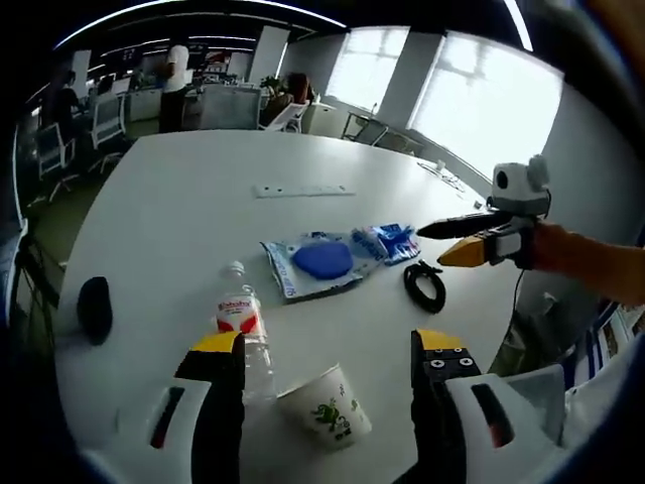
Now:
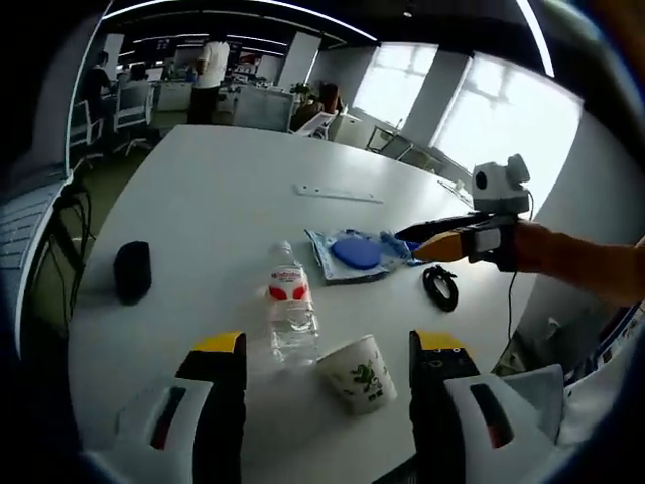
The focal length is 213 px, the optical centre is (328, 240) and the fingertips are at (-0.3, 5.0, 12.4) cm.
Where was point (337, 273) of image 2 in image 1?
[300, 288]
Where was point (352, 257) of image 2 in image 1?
[318, 266]
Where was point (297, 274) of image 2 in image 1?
[246, 303]
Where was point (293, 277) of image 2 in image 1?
[241, 307]
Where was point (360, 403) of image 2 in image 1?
[328, 441]
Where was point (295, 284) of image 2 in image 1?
[244, 315]
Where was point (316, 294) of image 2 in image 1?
[275, 318]
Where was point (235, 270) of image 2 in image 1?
[189, 297]
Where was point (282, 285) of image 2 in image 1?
[228, 318]
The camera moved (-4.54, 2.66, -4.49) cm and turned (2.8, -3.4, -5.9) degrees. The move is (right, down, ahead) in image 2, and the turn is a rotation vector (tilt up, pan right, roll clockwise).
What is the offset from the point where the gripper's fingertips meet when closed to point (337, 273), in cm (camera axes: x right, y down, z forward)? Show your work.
In image 1: (300, 288)
Lens distortion: small
Corrected for the turn = (300, 288) rotated by (-2.8, 3.4, 5.9) degrees = (307, 296)
Parallax in x = 307 - 337 = -30 px
Pixels from centre = 307 - 328 = -21 px
Depth = (focal length · move right - pixels from centre · move ahead) / parallax = (213 · (-4.54) - (-21) · (-4.49)) / (-30) = (-967.02 - 94.29) / (-30) = -1061.31 / (-30) = 35.4 cm
Right of the camera = (x - centre x) · depth / focal length = (337 - 328) · 35.4 / 213 = 1.5 cm
Down from the camera = (y - centre y) · depth / focal length = (273 - 240) · 35.4 / 213 = 5.5 cm
Offset = (right, down, depth) - fingertips = (1.5, 5.5, 35.4) - (-0.3, 5.0, 12.4) = (1.8, 0.5, 23.0) cm
If I closed now, would that point be between the fingertips? no
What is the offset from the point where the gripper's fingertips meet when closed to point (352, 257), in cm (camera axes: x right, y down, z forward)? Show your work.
In image 1: (318, 266)
Lens distortion: small
Corrected for the turn = (318, 266) rotated by (-2.8, 3.4, 5.9) degrees = (327, 276)
Parallax in x = 327 - 352 = -25 px
Pixels from centre = 327 - 328 = -1 px
Depth = (focal length · move right - pixels from centre · move ahead) / parallax = (213 · (-4.54) - (-1) · (-4.49)) / (-25) = (-967.02 - 4.49) / (-25) = -971.51 / (-25) = 38.9 cm
Right of the camera = (x - centre x) · depth / focal length = (352 - 328) · 38.9 / 213 = 4.4 cm
Down from the camera = (y - centre y) · depth / focal length = (257 - 240) · 38.9 / 213 = 3.1 cm
Offset = (right, down, depth) - fingertips = (4.4, 3.1, 38.9) - (-0.3, 5.0, 12.4) = (4.7, -1.9, 26.5) cm
If I closed now, would that point be between the fingertips? no
